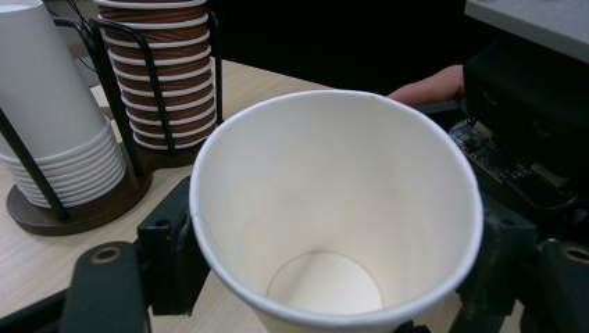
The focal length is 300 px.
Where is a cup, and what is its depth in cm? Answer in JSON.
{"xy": [334, 228], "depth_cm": 13.9}
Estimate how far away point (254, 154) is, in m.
0.096
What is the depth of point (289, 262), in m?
0.158
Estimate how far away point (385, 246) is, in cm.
11.5
